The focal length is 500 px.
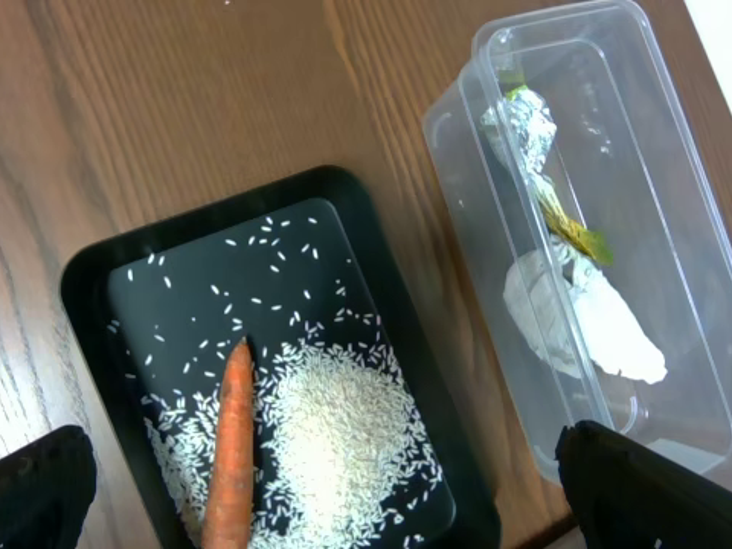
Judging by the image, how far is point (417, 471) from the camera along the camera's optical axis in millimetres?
340

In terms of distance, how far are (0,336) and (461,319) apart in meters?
0.295

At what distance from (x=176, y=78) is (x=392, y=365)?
240 millimetres

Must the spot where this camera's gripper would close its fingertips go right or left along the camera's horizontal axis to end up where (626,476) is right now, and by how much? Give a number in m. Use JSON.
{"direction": "right", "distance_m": 0.050}

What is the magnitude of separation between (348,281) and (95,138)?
0.607 ft

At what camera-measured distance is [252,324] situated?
1.028 feet

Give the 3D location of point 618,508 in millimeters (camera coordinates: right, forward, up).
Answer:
(41, 83, -38)

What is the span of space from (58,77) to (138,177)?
79 mm

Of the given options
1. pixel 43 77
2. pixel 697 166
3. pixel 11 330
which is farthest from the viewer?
pixel 697 166

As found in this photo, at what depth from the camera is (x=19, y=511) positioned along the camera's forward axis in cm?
6.9

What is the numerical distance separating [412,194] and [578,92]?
14.1cm

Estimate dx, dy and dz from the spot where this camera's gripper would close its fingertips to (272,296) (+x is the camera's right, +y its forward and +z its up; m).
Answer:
(-0.052, 0.225, 0.019)

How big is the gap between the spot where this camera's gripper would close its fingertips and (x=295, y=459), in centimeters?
23.7

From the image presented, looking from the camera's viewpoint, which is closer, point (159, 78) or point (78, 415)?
point (78, 415)

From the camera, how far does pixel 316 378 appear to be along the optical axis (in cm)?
32.3

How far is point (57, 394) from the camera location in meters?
0.272

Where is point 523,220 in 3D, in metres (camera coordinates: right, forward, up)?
(0.090, 0.293, 0.031)

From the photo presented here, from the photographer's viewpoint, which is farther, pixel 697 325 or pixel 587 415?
pixel 697 325

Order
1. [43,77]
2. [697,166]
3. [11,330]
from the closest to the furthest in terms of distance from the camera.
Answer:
[11,330] → [43,77] → [697,166]

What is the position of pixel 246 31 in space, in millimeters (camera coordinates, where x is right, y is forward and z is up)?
(-83, 335, 168)

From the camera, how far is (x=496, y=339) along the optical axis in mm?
368

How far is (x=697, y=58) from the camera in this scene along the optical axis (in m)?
0.479

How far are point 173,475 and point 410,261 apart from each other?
0.683 feet

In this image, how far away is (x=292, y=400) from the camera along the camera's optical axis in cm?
31.7

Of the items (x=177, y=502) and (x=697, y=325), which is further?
(x=697, y=325)

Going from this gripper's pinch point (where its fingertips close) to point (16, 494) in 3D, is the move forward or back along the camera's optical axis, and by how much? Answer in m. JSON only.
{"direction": "back", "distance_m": 0.027}

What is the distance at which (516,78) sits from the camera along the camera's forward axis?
362 mm
